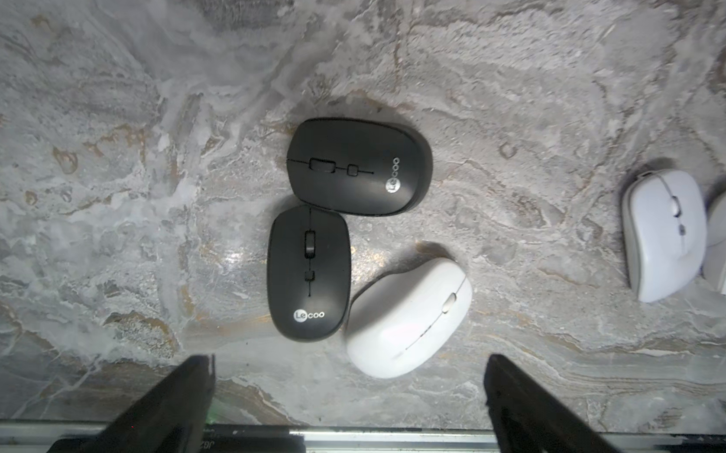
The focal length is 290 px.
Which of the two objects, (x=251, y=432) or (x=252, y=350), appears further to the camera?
(x=251, y=432)

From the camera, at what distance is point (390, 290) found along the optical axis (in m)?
0.223

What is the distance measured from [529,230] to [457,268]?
7.1cm

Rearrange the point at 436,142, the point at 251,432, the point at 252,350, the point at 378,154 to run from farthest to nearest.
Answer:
the point at 251,432
the point at 252,350
the point at 436,142
the point at 378,154

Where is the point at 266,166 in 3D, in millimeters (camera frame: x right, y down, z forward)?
(-67, -39, 196)

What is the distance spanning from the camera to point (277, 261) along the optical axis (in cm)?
19.1

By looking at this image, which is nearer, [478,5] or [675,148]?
[478,5]

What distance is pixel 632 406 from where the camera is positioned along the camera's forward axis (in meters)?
0.325

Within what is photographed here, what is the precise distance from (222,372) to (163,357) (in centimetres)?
4.6

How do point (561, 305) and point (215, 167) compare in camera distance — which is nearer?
point (215, 167)

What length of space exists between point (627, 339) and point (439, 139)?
0.268 meters

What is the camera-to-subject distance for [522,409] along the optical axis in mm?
86

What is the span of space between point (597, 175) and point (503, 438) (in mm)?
228

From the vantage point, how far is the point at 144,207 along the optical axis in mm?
190

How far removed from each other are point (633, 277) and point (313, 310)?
0.894 ft

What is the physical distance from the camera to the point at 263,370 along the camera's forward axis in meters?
0.242

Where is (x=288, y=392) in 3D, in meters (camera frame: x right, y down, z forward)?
(-0.064, 0.132, 0.252)

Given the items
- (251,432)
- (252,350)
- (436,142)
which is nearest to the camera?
(436,142)

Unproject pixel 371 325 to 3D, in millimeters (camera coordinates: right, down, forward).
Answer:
(5, 67, 217)

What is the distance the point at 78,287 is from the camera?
198 mm

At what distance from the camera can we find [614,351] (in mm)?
298

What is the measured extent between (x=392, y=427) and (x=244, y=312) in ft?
0.571

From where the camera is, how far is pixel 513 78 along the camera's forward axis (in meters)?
0.206
